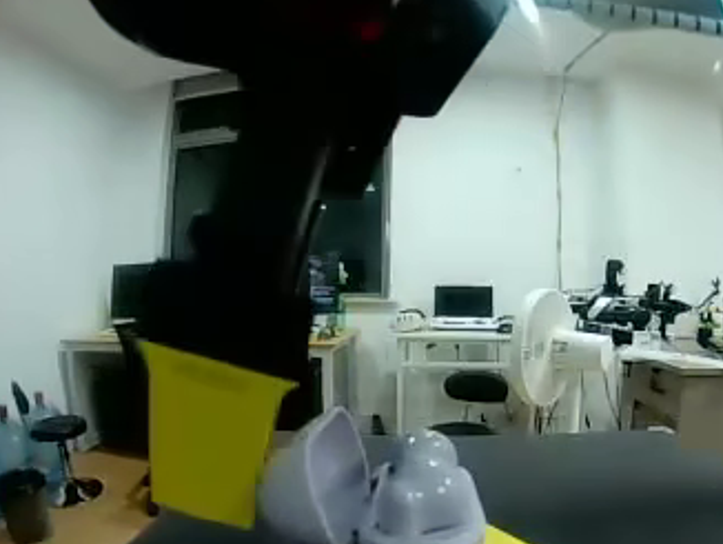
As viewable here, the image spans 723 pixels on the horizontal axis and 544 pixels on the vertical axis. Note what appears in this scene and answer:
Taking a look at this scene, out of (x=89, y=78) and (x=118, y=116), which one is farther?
(x=118, y=116)

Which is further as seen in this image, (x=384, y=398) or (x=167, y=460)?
(x=384, y=398)

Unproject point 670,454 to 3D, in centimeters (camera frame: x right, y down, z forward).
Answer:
(42.6, 23.8, 50.4)

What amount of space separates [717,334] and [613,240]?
89.8cm

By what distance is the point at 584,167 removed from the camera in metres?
2.633

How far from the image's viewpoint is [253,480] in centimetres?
8.2

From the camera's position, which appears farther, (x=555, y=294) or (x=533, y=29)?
(x=533, y=29)

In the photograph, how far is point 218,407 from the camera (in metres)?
0.077

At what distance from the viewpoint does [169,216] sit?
3.228m

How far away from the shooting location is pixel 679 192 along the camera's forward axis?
2404 mm

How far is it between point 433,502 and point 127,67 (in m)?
3.350

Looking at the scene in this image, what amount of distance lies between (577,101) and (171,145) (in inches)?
111.54

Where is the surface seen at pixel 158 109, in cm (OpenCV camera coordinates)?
(-154.2, -126.7, 316.5)

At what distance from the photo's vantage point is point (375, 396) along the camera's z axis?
8.679 feet

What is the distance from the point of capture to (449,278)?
2731 millimetres

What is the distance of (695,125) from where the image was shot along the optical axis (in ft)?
7.838

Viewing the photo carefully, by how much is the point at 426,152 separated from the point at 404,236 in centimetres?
54.8
